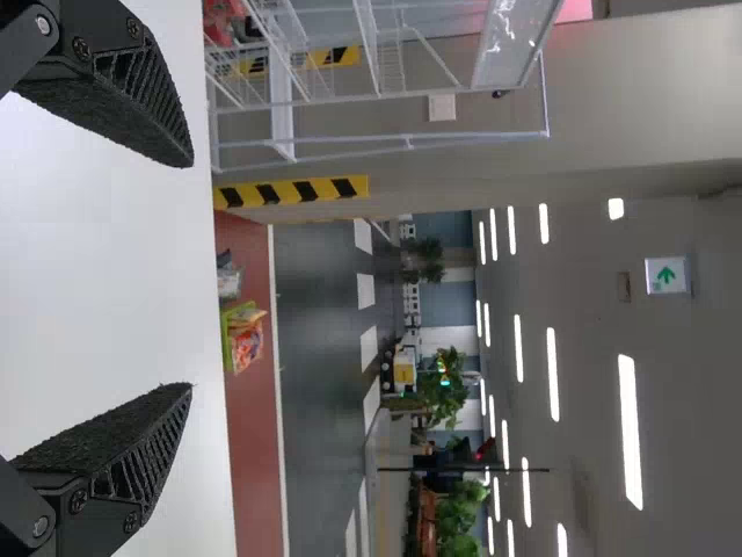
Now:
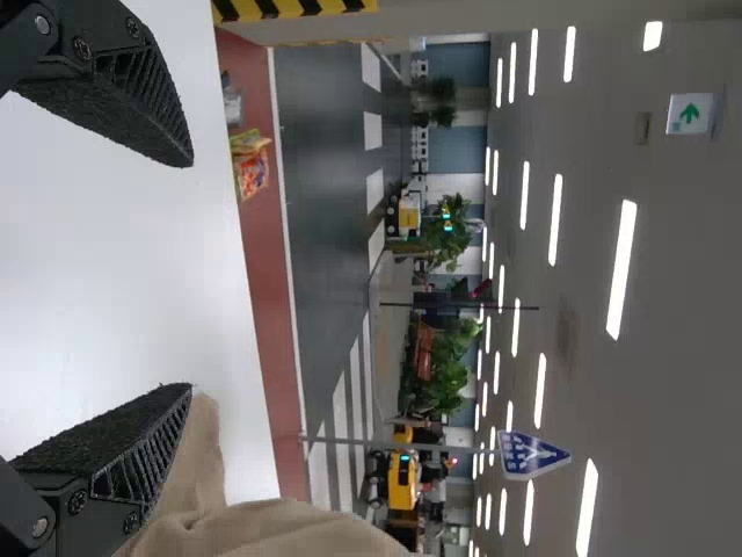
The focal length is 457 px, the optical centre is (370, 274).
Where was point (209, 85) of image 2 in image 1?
[204, 312]
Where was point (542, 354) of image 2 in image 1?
[559, 524]
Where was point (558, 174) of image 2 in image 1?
[549, 327]
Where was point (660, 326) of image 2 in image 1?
[686, 495]
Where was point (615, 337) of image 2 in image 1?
[638, 505]
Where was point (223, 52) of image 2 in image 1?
[225, 231]
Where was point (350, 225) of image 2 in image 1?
[344, 386]
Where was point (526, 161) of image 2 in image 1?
[517, 315]
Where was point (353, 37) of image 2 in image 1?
[346, 216]
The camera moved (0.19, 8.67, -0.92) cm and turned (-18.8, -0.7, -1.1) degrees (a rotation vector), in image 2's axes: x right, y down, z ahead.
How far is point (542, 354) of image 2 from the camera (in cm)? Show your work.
Same point in image 1: (559, 524)
Lens distortion: small
Corrected for the turn = (559, 524) rotated by (18.8, 0.7, 1.1) degrees = (541, 357)
Parallax in y = 357 - 354 = 3 px, too small to triangulate
Estimated depth ≈ 699.7 cm
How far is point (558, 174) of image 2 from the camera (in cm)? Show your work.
Same point in image 1: (549, 327)
Lens distortion: small
Corrected for the turn = (549, 327) rotated by (18.8, 0.7, 1.1) degrees = (559, 179)
Parallax in y = 179 - 174 = 5 px, too small to triangulate
Estimated depth ≈ 620.2 cm
